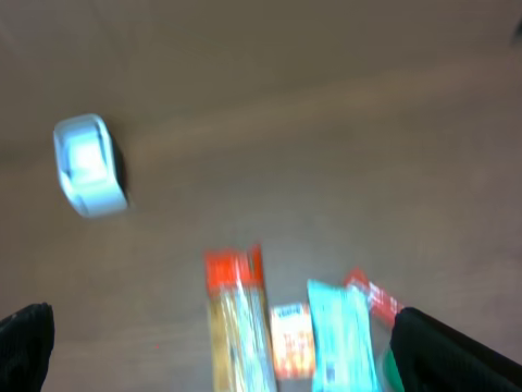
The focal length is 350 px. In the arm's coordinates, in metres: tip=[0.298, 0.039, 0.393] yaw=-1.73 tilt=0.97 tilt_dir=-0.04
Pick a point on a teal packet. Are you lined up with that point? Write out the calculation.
Teal packet: pixel (345, 365)
Where the gripper would land if it went straight down: (283, 384)
Offset right in the image ≈ 0.075 m
Offset up in the image ≈ 0.019 m
Image right, in the arm's axes = (cos(yaw), sin(yaw)) = (cos(-1.73), sin(-1.73)) = (-0.159, -0.987)
Image up, in the arm's axes = (-sin(yaw), cos(yaw)) = (0.987, -0.159)
Move = offset right * image right + offset up * image up = 0.075 * (-0.159, -0.987) + 0.019 * (0.987, -0.159) = (0.007, -0.077) m
New position = tip + move = (0.298, 0.039) + (0.007, -0.077) = (0.305, -0.038) m
Length of the move = sqrt(0.007^2 + (-0.077)^2) = 0.077 m
Lined up (within 0.02 m)? 0.077 >= 0.02, so no
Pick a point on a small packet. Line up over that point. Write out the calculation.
Small packet: pixel (289, 317)
Where the gripper would land if it went straight down: (283, 384)
Offset right in the image ≈ 0.015 m
Offset up in the image ≈ 0.078 m
Image right, in the arm's axes = (cos(yaw), sin(yaw)) = (cos(-1.73), sin(-1.73)) = (-0.159, -0.987)
Image up, in the arm's axes = (-sin(yaw), cos(yaw)) = (0.987, -0.159)
Move = offset right * image right + offset up * image up = 0.015 * (-0.159, -0.987) + 0.078 * (0.987, -0.159) = (0.075, -0.027) m
New position = tip + move = (0.298, 0.039) + (0.075, -0.027) = (0.373, 0.012) m
Length of the move = sqrt(0.075^2 + (-0.027)^2) = 0.080 m
Already lined up (within 0.02 m)? 0.080 >= 0.02, so no
